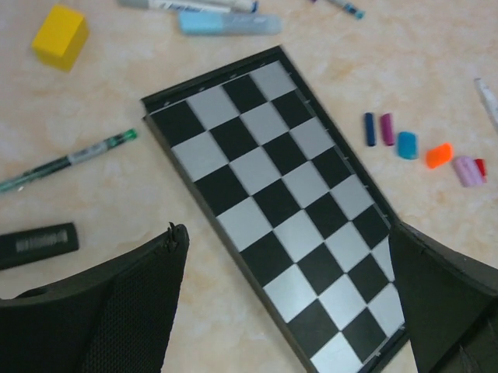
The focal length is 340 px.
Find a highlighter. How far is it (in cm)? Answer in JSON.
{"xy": [199, 23], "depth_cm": 36.1}
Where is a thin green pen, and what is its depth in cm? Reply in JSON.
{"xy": [12, 184], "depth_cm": 26.7}
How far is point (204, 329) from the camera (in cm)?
29.0
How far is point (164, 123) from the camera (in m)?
0.292
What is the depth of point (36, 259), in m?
0.257
